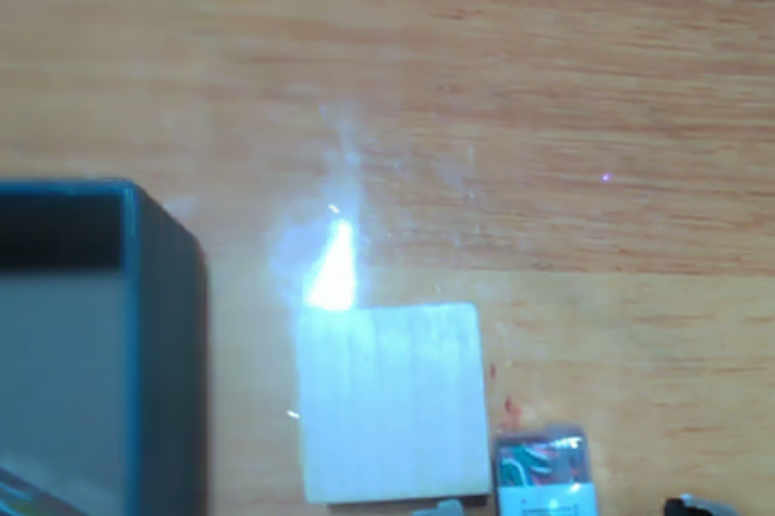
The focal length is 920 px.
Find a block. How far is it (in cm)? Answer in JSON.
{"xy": [388, 359], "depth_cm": 23.9}
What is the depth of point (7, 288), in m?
0.286
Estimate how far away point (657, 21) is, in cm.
30.0
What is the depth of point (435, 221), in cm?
29.3
